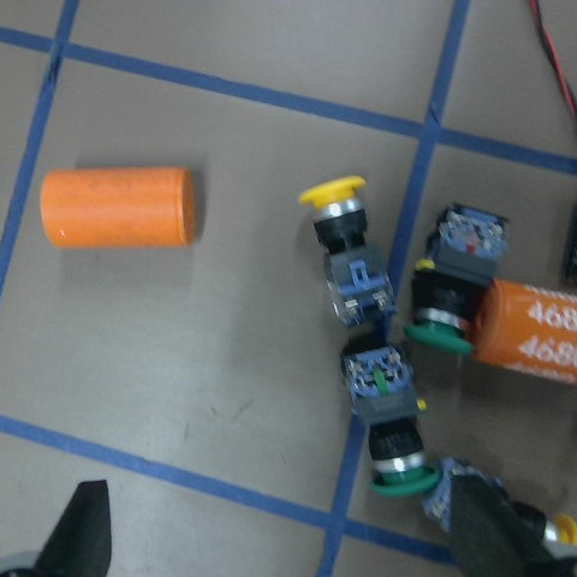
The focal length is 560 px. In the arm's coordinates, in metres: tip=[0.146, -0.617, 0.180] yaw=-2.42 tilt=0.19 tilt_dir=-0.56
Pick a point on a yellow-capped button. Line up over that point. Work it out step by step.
Yellow-capped button: pixel (338, 228)
Going straight down, the gripper lands at: (271, 405)
Error right in the image ≈ 0.039 m
Error up in the image ≈ 0.100 m
Image right, in the arm's axes = (cos(yaw), sin(yaw)) = (cos(-2.42), sin(-2.42)) = (-0.751, -0.661)
Image up, in the arm's axes = (-sin(yaw), cos(yaw)) = (0.661, -0.751)
Move = error right * image right + error up * image up = 0.039 * (-0.751, -0.661) + 0.100 * (0.661, -0.751) = (0.037, -0.101) m
Goal = tip + move = (0.146, -0.617) + (0.037, -0.101) = (0.183, -0.718) m
Length of the move = sqrt(0.037^2 + (-0.101)^2) = 0.108 m
Lined up before the move (within 0.02 m)? 0.108 >= 0.02, so no
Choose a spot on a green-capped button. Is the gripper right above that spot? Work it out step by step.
Green-capped button: pixel (452, 295)
Going straight down, the gripper lands at: (271, 405)
Error right in the image ≈ 0.101 m
Error up in the image ≈ 0.063 m
Image right, in the arm's axes = (cos(yaw), sin(yaw)) = (cos(-2.42), sin(-2.42)) = (-0.751, -0.661)
Image up, in the arm's axes = (-sin(yaw), cos(yaw)) = (0.661, -0.751)
Move = error right * image right + error up * image up = 0.101 * (-0.751, -0.661) + 0.063 * (0.661, -0.751) = (-0.034, -0.114) m
Goal = tip + move = (0.146, -0.617) + (-0.034, -0.114) = (0.112, -0.731) m
Length of the move = sqrt((-0.034)^2 + (-0.114)^2) = 0.119 m
Lined up (within 0.02 m)? 0.119 >= 0.02, so no
